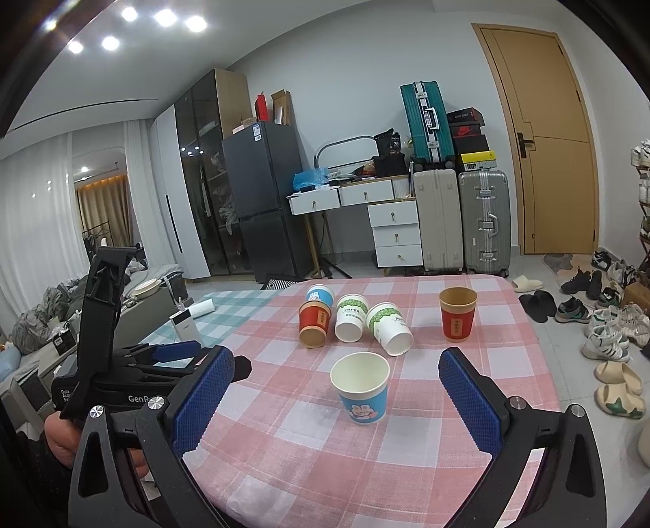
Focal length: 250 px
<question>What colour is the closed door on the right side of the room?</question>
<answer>The door is a light brown, tan colour.</answer>
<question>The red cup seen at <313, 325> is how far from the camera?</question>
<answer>roughly 0.48 meters</answer>
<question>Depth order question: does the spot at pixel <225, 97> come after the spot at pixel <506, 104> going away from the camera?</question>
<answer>yes</answer>
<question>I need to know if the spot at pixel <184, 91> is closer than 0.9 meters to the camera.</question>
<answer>no</answer>
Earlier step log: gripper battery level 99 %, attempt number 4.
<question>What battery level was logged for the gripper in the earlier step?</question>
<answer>The gripper battery level was logged as 99 %.</answer>
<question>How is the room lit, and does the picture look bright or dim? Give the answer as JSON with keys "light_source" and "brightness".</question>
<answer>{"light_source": "ceiling spotlights", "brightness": "bright"}</answer>
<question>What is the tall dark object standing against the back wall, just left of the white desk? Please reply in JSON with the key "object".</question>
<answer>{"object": "refrigerator"}</answer>
